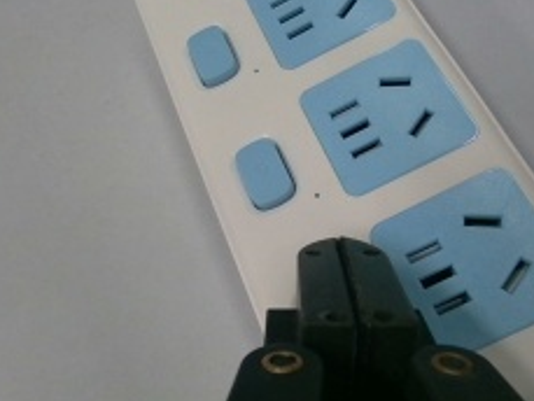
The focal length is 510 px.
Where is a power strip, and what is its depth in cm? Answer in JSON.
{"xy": [350, 143], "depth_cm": 12.4}
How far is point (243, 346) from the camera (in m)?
0.145
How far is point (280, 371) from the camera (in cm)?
6.7
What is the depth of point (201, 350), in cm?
14.8
